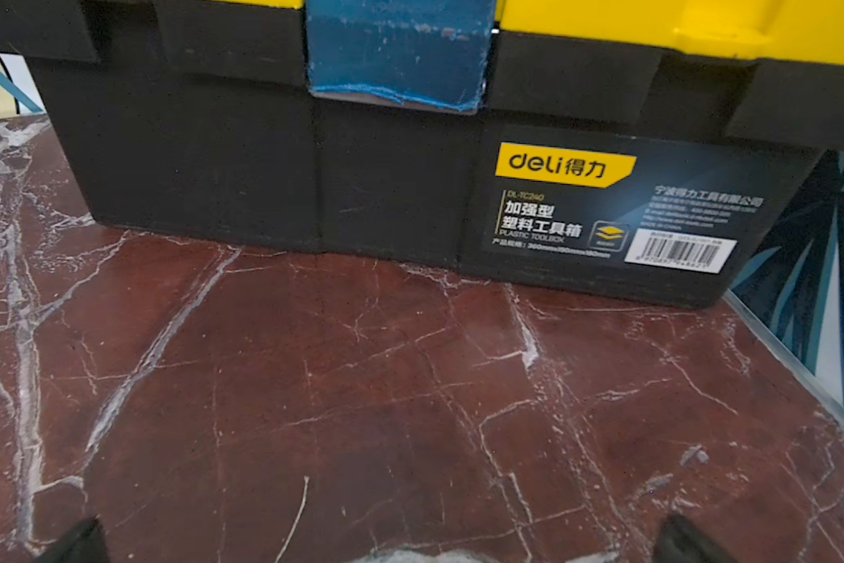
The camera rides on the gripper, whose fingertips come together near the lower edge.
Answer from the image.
Input: Is the gripper going to be short of the yellow-and-black plastic toolbox seen at column 437, row 10 even after moving 61 mm in the direction it points? Reply YES or NO.
Output: YES.
Input: Within 45 mm, is the end effector aimed at the yellow-and-black plastic toolbox seen at column 437, row 10? Reply YES or NO.
Output: NO.
